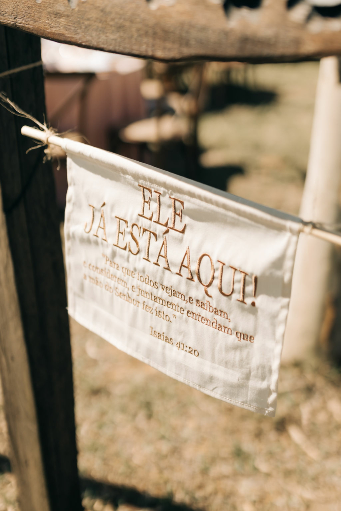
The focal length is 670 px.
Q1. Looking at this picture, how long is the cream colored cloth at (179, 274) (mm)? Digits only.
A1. 420

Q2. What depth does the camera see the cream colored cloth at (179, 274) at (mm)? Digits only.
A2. 911

